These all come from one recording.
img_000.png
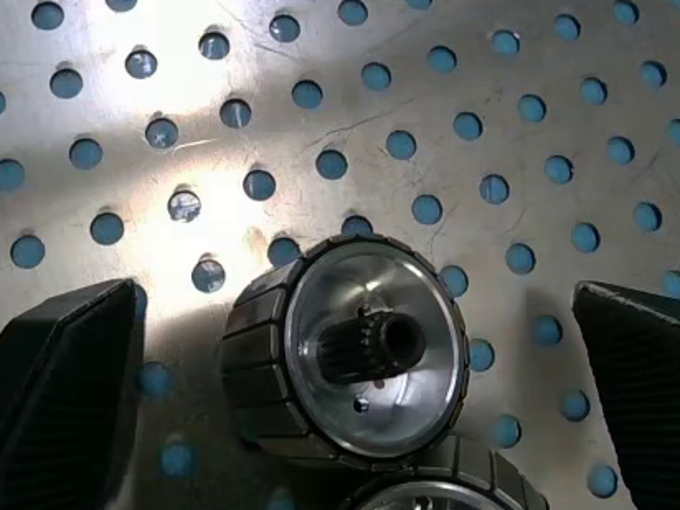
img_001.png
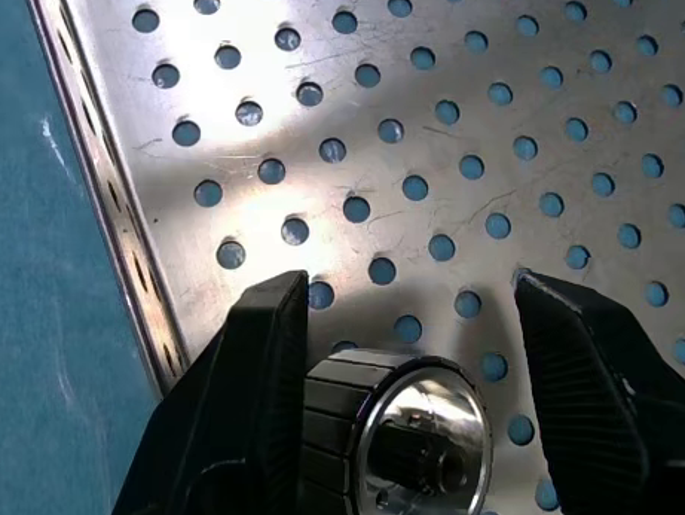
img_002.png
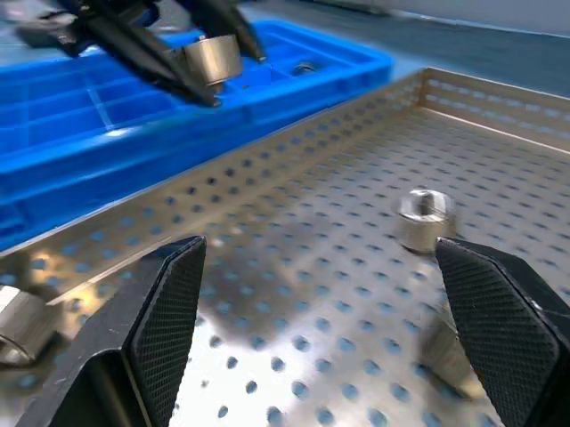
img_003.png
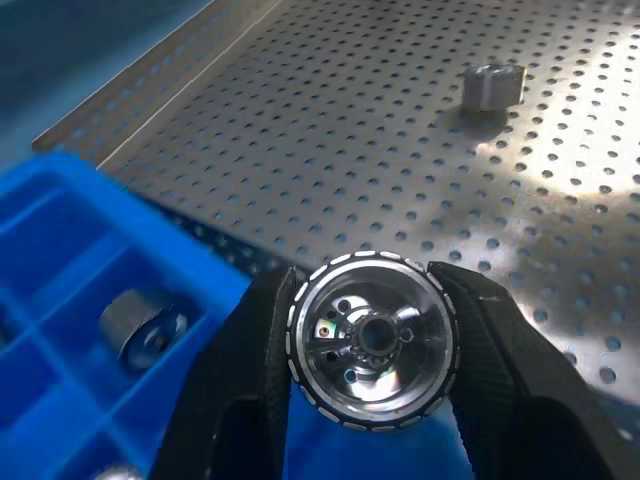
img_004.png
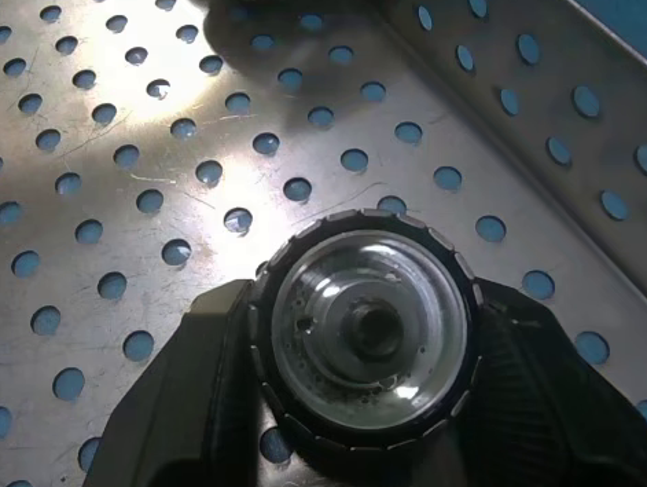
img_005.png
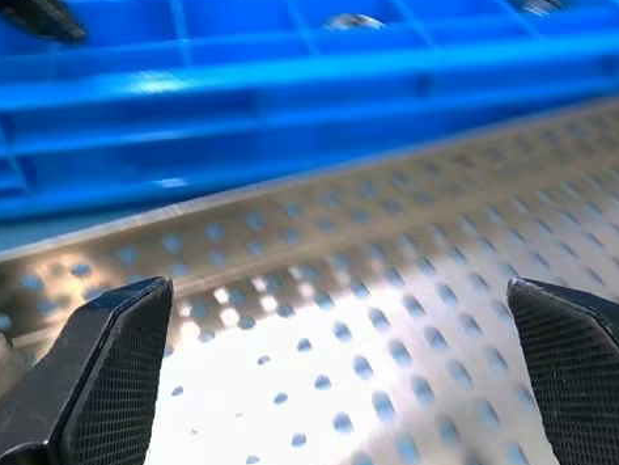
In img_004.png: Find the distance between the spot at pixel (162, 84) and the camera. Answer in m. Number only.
0.138
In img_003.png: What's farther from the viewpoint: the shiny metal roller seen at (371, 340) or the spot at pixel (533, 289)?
spot at pixel (533, 289)
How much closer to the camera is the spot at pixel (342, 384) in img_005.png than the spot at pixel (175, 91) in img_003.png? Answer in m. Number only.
0.157
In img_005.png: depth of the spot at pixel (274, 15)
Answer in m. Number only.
0.259
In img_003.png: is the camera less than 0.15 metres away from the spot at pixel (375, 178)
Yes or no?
no
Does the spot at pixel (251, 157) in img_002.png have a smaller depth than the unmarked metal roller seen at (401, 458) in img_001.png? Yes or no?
no
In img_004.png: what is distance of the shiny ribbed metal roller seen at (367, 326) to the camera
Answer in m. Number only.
0.089
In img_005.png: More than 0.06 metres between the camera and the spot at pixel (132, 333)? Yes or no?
yes
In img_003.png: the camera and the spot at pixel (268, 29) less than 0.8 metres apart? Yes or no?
yes
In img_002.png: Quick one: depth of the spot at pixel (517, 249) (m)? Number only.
0.200
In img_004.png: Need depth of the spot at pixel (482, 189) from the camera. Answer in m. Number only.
0.123
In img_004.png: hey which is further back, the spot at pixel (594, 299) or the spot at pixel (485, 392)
spot at pixel (594, 299)
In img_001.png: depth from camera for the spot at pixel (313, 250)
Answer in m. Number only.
0.124
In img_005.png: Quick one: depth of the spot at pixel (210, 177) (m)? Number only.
0.203
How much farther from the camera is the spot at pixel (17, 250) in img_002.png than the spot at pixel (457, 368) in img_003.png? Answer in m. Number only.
0.083
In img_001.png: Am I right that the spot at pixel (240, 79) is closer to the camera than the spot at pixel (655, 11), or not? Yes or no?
yes
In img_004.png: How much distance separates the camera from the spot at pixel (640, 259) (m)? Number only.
0.108
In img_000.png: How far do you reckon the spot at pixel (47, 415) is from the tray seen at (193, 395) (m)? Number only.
0.045
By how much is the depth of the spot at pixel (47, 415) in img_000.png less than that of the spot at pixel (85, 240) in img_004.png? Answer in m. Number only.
0.050
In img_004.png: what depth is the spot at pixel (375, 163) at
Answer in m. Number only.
0.126
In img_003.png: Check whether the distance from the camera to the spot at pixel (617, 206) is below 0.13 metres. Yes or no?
no
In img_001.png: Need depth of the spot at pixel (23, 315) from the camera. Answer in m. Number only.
0.115
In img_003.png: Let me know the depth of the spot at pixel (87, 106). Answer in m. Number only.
0.274
